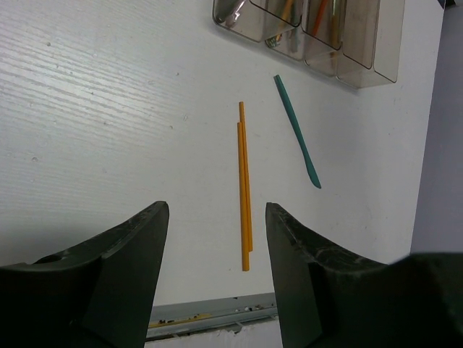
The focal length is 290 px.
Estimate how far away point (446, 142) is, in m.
0.716
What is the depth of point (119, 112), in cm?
26.3
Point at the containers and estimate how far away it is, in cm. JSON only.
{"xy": [376, 51], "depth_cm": 43.9}
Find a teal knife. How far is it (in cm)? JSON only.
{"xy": [297, 130], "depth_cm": 40.4}
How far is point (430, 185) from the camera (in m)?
0.731
